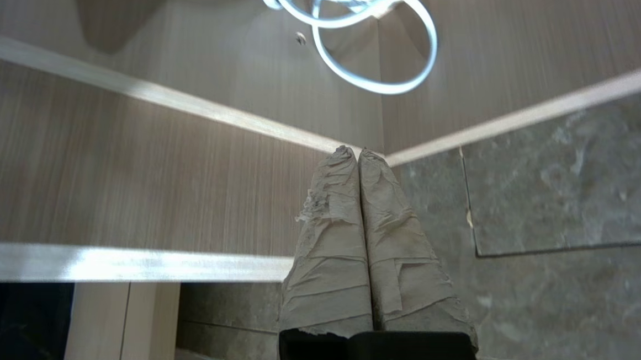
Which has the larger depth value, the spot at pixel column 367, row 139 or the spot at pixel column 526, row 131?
the spot at pixel column 526, row 131
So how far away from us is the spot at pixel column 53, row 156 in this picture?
15.0cm
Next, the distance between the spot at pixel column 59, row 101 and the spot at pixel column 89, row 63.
2.1cm
